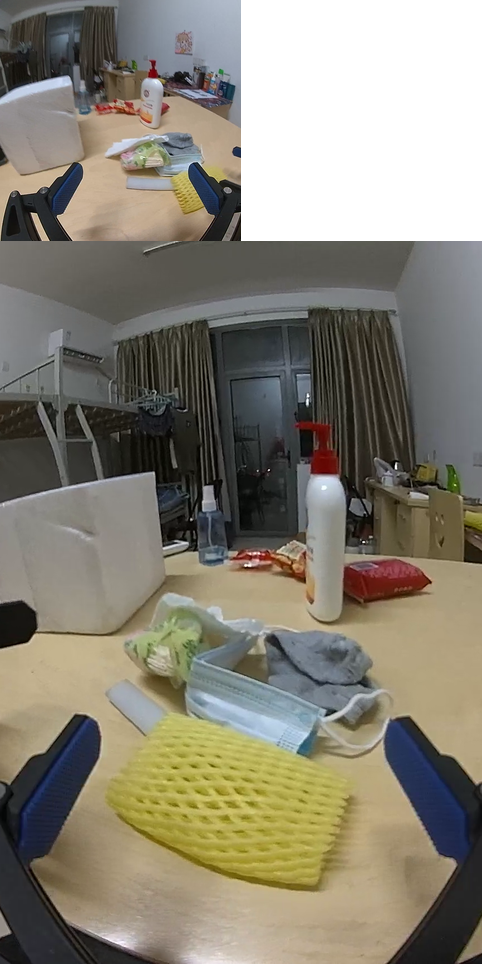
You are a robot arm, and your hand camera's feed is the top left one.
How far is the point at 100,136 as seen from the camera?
1.103 ft

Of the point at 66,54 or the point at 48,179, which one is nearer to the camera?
the point at 48,179

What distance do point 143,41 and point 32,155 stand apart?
2.416 m

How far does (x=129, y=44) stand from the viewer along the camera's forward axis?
8.148 feet

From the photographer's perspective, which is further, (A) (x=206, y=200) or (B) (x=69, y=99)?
(B) (x=69, y=99)

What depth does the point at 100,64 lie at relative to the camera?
3373 mm

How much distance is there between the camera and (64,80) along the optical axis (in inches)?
9.50

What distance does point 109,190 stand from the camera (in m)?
0.188

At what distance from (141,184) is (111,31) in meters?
3.917

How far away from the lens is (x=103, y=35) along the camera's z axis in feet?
9.778

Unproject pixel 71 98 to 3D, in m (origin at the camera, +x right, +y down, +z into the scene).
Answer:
(-0.081, -0.036, 0.195)

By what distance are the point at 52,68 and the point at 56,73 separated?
8.03 inches

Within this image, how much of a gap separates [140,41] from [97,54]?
5.161 feet

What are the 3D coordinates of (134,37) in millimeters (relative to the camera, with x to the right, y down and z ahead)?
(239, -1774, 2245)

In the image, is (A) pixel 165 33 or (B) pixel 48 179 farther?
(A) pixel 165 33

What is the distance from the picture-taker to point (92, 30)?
2.821 meters

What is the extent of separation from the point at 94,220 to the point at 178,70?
166.4 cm

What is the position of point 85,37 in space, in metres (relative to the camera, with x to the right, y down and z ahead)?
(-1.071, -2.343, 2.858)

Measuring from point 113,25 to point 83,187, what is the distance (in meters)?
3.998

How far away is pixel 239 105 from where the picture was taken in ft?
2.345

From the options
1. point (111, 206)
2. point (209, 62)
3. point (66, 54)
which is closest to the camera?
point (111, 206)

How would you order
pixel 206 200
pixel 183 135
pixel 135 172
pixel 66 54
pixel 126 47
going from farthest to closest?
pixel 66 54
pixel 126 47
pixel 183 135
pixel 135 172
pixel 206 200

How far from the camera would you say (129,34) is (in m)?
2.412
